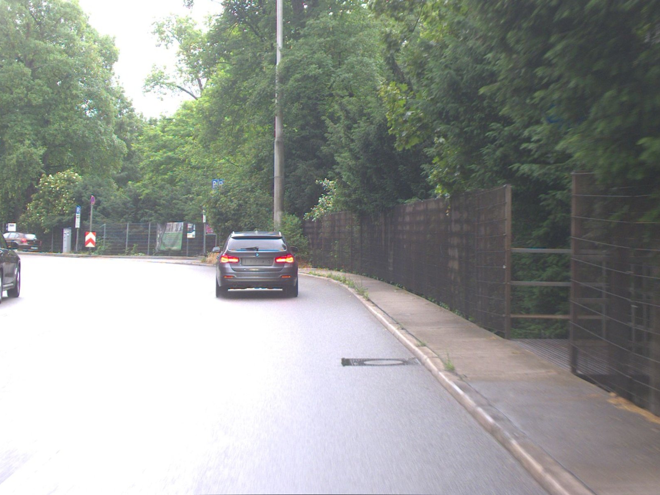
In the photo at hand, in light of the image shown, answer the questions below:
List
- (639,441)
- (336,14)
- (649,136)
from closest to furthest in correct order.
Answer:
(639,441)
(649,136)
(336,14)

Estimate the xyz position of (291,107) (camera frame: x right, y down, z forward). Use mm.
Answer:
(-1423, -5149, 52407)

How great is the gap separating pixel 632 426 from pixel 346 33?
48.1m

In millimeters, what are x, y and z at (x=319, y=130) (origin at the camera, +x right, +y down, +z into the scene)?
(-410, -4344, 52815)

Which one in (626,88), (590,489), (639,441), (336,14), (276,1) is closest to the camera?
(590,489)

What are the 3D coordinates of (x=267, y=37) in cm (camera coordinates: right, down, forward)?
(-266, -888, 6013)

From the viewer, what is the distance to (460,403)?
482 inches

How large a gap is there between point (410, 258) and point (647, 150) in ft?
76.1

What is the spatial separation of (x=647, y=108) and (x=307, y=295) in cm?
2054

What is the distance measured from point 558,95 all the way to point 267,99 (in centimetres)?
4552

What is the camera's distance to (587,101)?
1063cm

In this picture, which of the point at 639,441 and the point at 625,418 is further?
the point at 625,418

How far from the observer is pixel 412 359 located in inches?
643

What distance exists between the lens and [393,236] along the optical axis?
36772 mm

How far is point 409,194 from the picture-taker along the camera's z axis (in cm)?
3320

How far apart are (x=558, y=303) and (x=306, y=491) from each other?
11267 millimetres

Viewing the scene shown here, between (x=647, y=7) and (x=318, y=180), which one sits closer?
(x=647, y=7)

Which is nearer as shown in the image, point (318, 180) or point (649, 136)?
point (649, 136)

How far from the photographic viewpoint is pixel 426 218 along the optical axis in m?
29.7

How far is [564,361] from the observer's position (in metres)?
15.3

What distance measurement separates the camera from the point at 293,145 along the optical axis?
53.2m

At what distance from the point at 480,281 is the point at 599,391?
898 cm

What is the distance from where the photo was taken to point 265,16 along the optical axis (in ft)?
196
